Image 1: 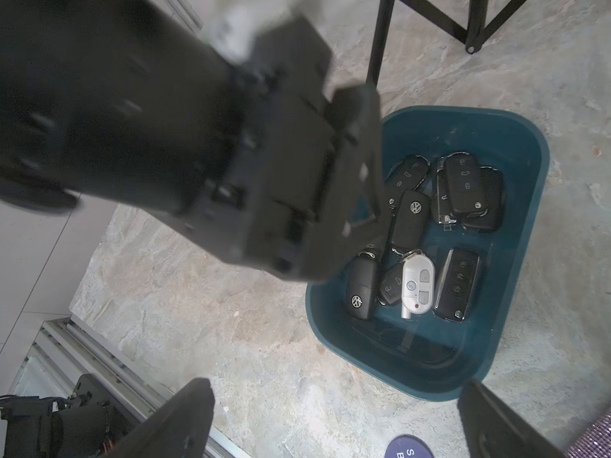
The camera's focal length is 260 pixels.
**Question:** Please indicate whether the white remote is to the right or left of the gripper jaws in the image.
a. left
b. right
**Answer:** b. right

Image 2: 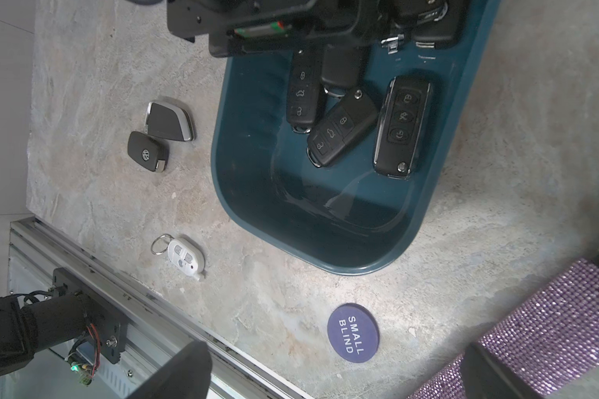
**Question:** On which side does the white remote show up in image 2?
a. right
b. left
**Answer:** b. left

